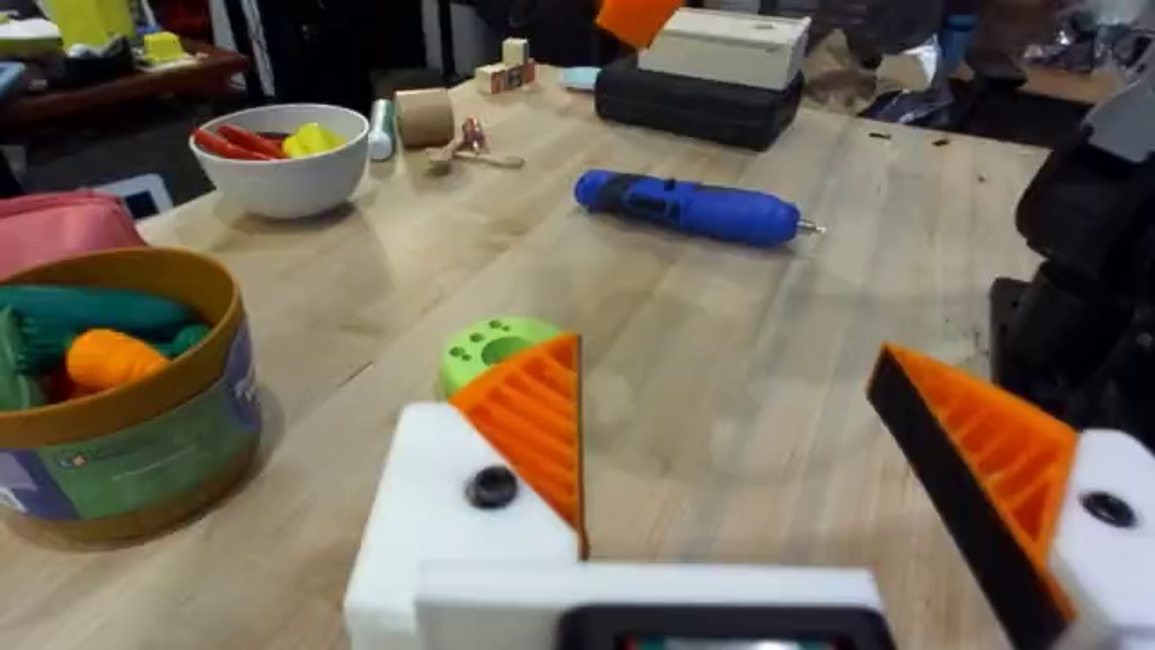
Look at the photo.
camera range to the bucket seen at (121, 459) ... 11.4 inches.
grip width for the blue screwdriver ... 1.7 inches.
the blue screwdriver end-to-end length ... 9.2 inches.
